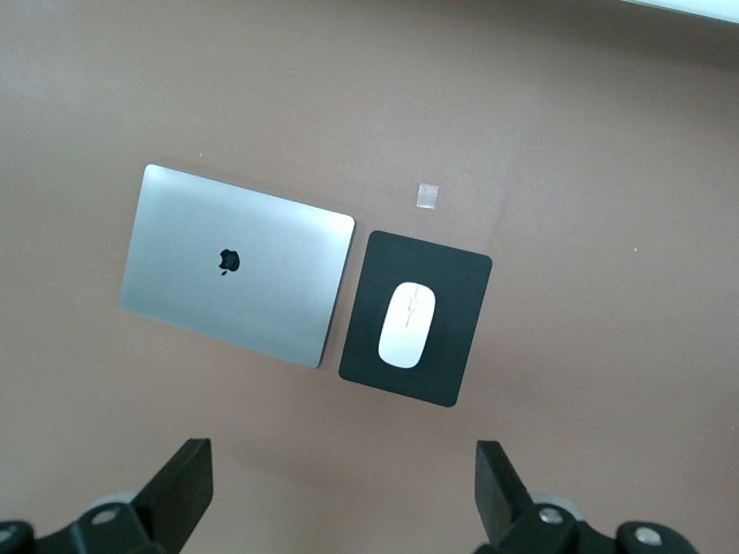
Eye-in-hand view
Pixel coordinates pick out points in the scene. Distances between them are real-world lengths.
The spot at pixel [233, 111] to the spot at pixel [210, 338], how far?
12.4 inches
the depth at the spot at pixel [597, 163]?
21.4 inches
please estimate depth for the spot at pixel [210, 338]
24.8 inches
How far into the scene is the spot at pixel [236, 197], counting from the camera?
23.7 inches
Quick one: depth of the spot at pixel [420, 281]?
23.0 inches
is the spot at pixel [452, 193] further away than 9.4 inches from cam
yes
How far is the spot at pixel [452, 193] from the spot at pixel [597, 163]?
7.1 inches
